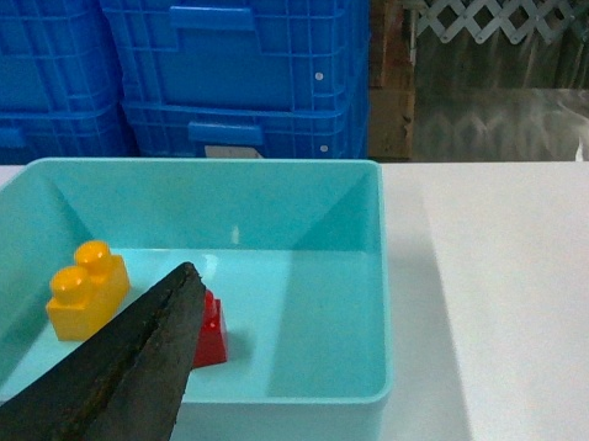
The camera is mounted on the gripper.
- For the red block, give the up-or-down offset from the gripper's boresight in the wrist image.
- 0.221 m down
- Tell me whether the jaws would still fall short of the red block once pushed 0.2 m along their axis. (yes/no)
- no
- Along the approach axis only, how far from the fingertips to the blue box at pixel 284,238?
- 0.295 m
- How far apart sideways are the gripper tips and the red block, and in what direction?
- 0.117 m to the left
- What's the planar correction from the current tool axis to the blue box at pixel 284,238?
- 0.086 m to the left and 0.236 m down
